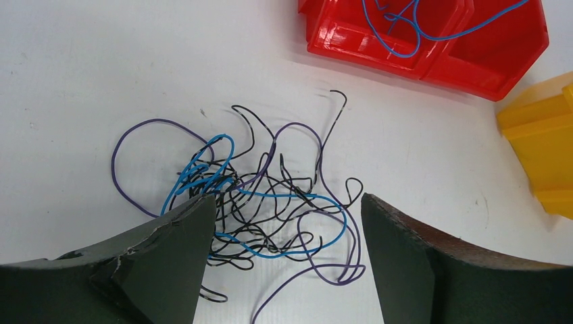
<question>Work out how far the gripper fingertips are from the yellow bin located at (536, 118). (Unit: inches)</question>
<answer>13.3 in.</answer>
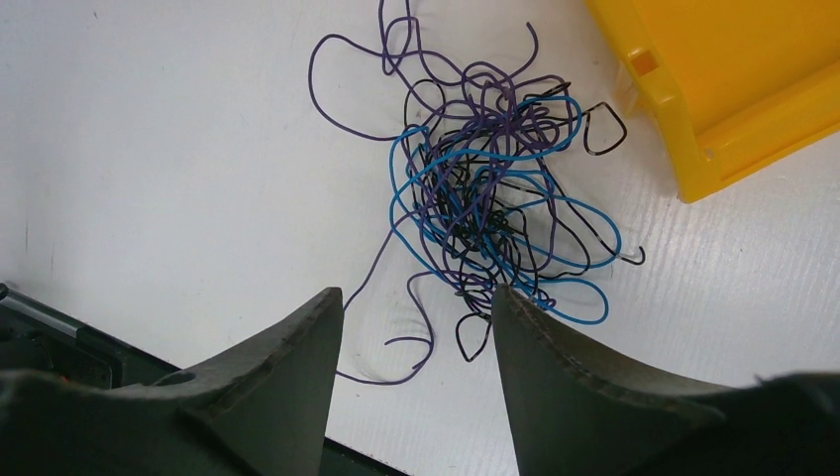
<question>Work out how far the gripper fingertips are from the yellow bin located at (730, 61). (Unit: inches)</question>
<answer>7.5 in.</answer>
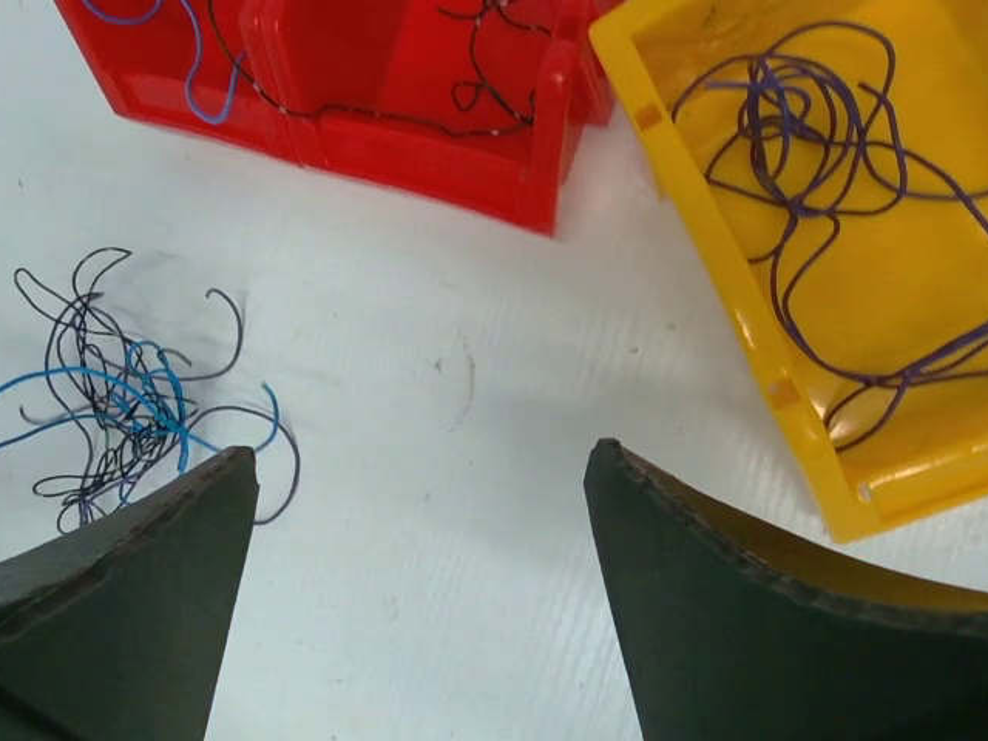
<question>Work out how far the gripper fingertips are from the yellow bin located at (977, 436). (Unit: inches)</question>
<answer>6.7 in.</answer>
